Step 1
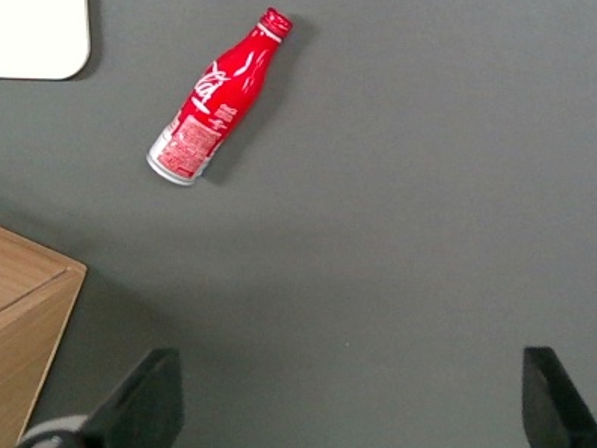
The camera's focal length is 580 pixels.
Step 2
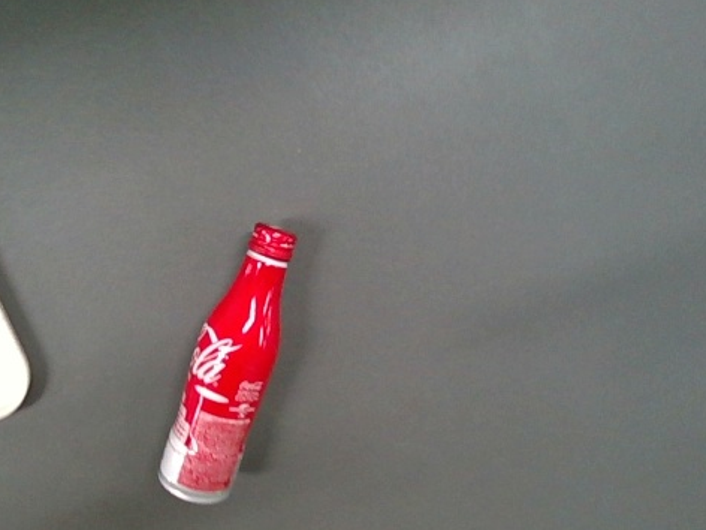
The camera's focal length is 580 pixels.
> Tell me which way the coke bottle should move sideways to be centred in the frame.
Right
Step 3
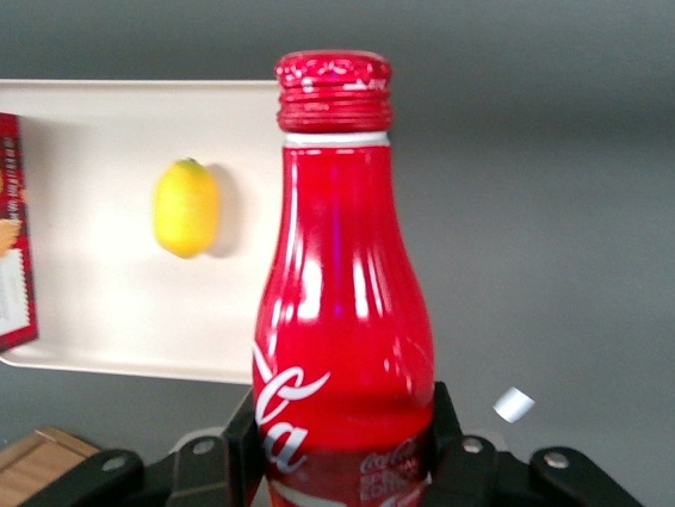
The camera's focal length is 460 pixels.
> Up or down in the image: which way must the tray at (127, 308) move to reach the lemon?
Up
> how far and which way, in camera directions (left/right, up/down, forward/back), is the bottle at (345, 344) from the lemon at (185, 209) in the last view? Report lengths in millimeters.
Right: 137 mm, then down: 53 mm, then back: 237 mm
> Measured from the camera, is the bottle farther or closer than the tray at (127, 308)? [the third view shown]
Closer
